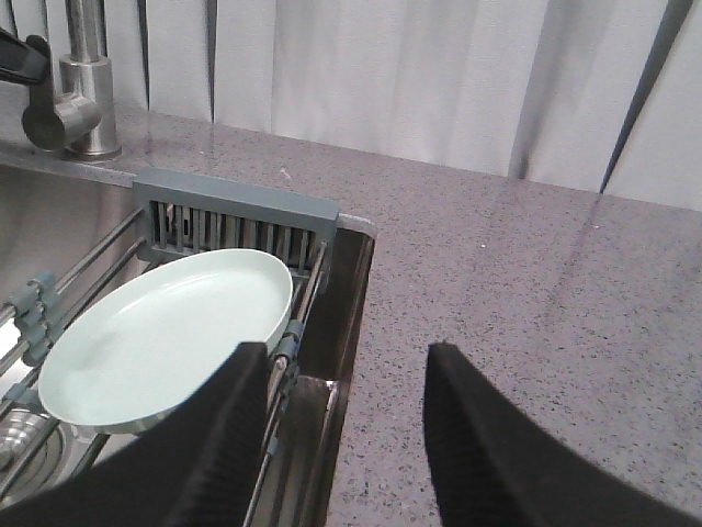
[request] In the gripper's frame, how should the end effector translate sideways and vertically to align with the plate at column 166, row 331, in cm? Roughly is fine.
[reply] It's 14 centimeters left and 14 centimeters down.
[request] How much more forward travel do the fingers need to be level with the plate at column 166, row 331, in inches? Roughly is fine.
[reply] That'd be 11 inches.
